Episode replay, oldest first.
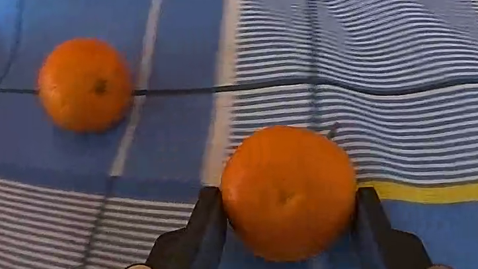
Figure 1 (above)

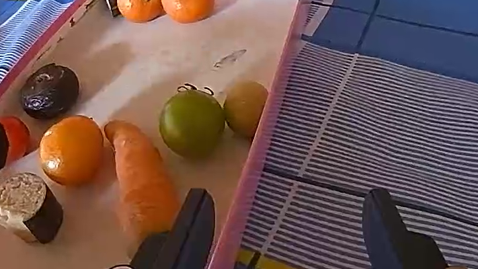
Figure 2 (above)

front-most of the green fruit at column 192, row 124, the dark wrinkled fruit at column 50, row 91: the green fruit
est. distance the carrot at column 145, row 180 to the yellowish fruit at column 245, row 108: 6 centimetres
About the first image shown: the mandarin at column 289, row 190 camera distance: 10 centimetres
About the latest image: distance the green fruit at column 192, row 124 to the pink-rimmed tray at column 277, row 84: 5 centimetres
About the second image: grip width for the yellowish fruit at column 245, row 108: 2 centimetres
